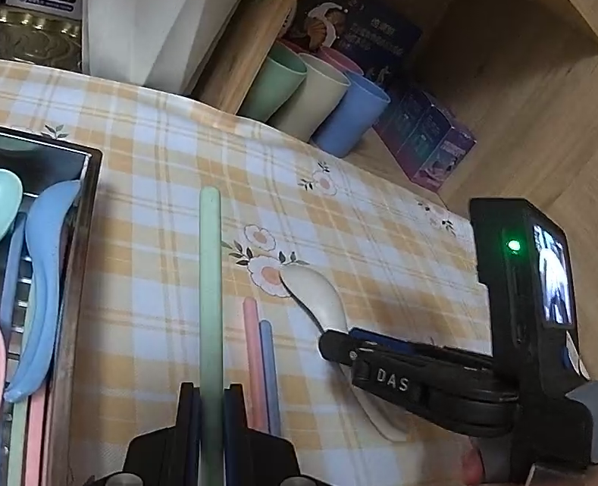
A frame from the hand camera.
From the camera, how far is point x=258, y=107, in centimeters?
roughly 48.6 cm
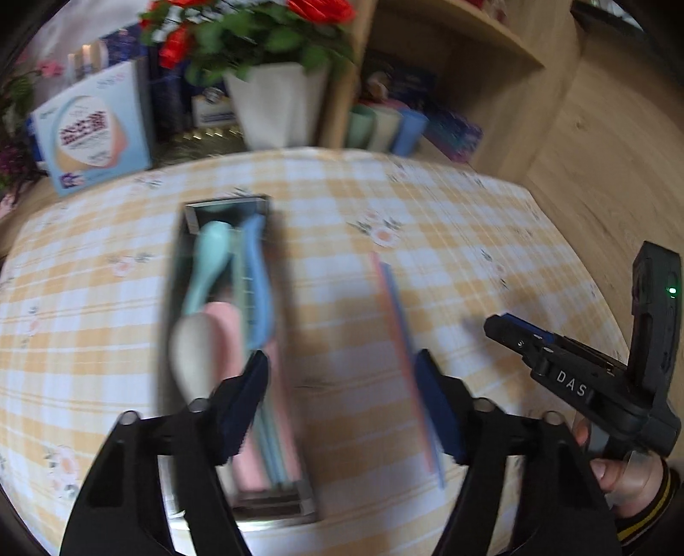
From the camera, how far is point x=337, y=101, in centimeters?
roughly 33.6 cm
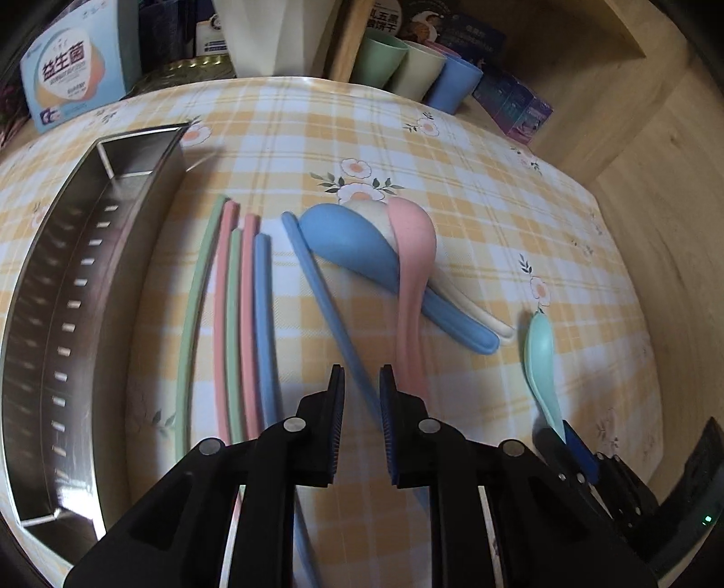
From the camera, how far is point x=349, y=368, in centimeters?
roughly 14.4 cm
